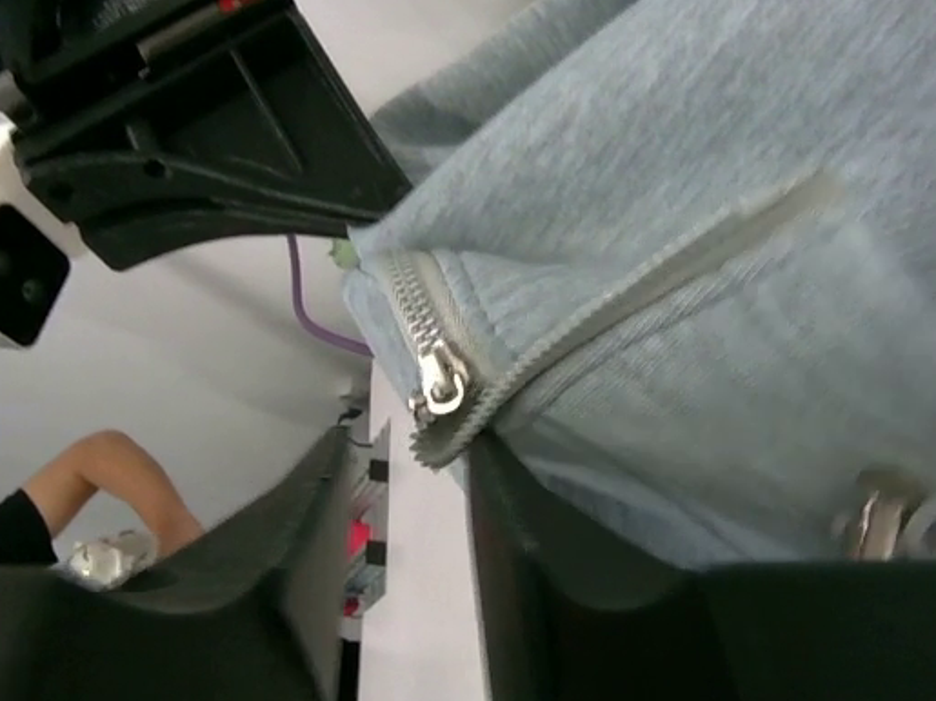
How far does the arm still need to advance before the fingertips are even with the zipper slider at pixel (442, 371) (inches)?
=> 0.4 in
